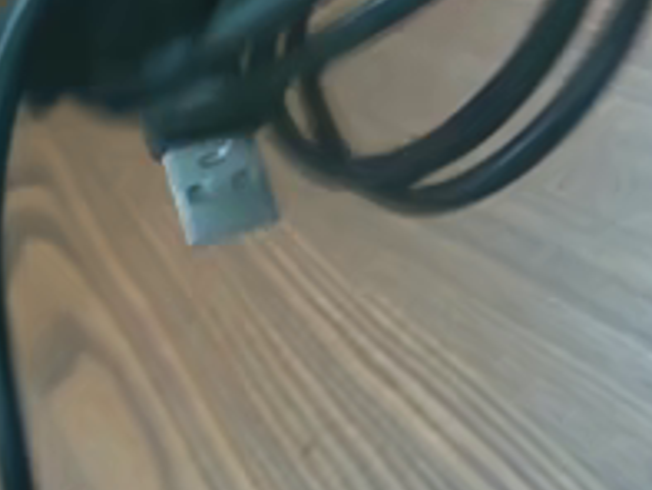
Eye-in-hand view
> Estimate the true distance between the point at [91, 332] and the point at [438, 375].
It's about 23.6 centimeters.
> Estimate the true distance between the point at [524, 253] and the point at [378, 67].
It's about 13.1 centimeters.
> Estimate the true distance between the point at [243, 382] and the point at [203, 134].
It's about 31.4 centimeters.
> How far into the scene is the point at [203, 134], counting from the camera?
Roughly 12.6 centimeters from the viewpoint.
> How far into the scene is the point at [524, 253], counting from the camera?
Roughly 35.5 centimeters.
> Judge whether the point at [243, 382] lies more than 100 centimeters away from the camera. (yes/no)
no
